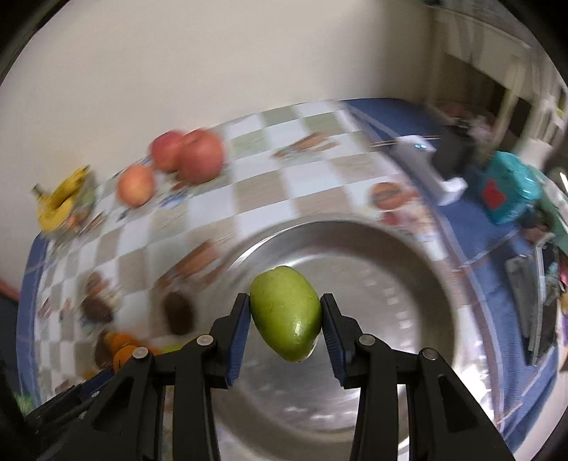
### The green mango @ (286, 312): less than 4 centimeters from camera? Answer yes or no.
No

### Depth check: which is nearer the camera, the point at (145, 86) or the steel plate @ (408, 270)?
steel plate @ (408, 270)

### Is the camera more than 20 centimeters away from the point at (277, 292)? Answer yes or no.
No

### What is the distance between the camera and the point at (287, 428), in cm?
14.2

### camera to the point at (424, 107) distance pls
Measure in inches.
14.7

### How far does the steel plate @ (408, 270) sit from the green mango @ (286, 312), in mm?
152

